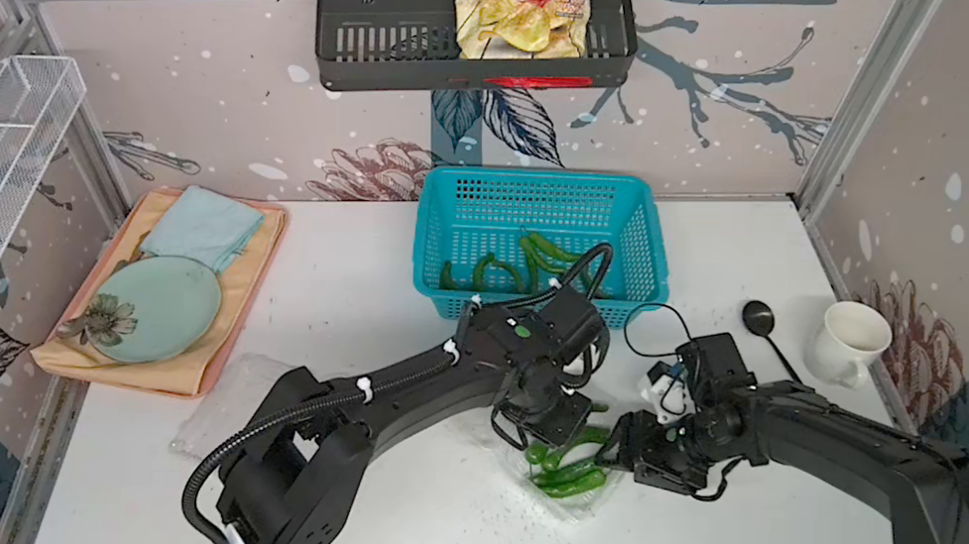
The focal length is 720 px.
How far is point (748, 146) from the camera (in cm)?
119.1
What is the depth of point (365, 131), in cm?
116.1
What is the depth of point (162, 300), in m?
1.08
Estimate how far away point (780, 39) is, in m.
1.04
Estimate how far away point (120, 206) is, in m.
1.23
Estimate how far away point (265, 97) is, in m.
1.11
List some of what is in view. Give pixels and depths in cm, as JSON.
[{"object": "black metal spoon", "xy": [758, 316], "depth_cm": 105.8}, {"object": "green ceramic plate", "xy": [155, 309], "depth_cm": 107.6}, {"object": "wooden tray", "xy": [168, 289], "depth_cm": 109.0}, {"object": "white ceramic cup", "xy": [837, 356], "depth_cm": 93.1}]
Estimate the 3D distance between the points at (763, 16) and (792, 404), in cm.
63.0
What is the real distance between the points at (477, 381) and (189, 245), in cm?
69.8
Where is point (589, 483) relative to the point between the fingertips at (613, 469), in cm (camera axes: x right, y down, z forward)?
-3.4, 1.2, -1.8
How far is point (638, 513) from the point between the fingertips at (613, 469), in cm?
6.0
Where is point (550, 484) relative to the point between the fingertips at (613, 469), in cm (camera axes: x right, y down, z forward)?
-8.0, 1.6, -0.9
